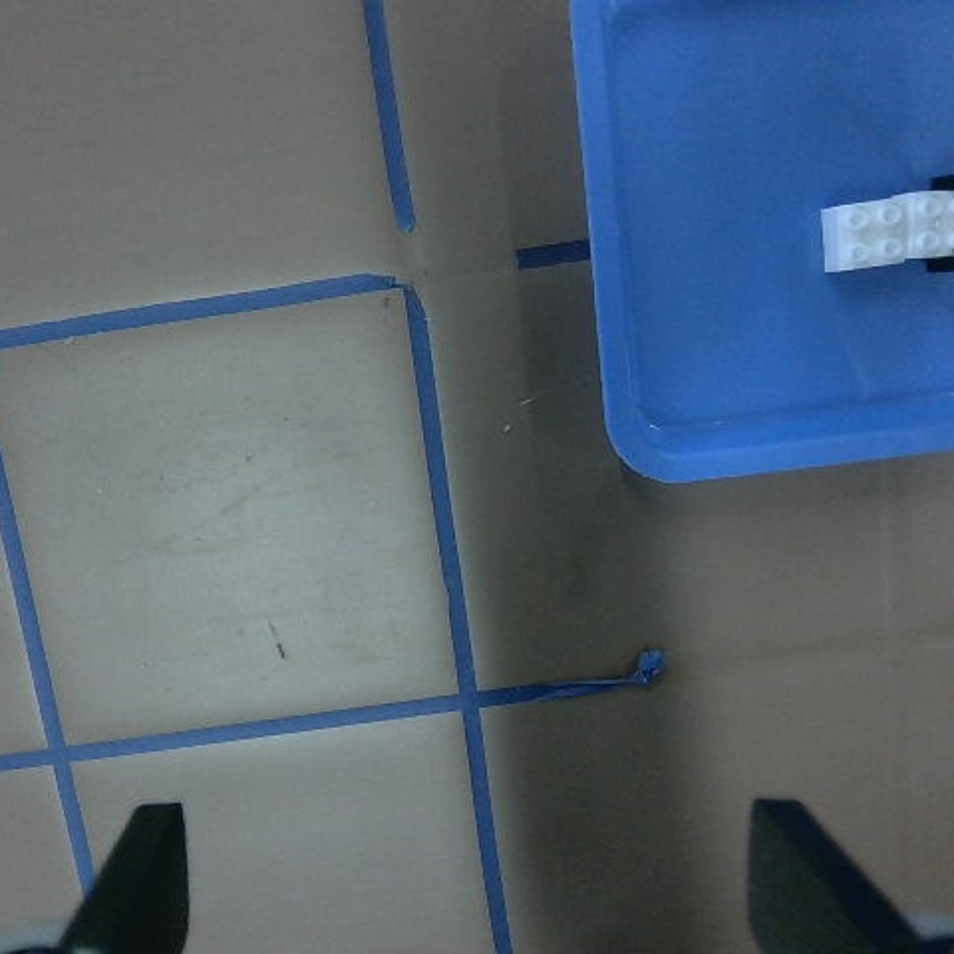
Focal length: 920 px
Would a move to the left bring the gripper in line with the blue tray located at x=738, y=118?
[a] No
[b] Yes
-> [a]
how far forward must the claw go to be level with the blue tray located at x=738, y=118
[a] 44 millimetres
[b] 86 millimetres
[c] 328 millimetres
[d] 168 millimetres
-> [c]
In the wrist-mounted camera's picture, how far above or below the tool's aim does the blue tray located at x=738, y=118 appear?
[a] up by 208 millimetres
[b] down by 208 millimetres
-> [a]
